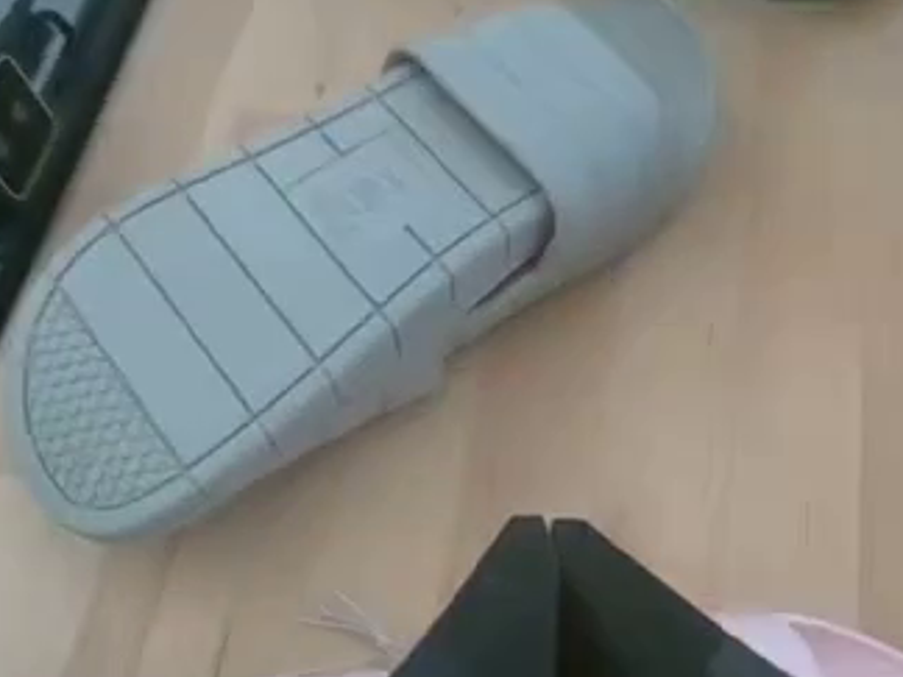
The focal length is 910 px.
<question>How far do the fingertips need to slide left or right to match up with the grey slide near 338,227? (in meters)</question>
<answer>About 0.055 m to the left.</answer>
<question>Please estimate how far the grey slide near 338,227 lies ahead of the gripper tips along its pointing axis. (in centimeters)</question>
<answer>Around 20.9 cm to go.</answer>
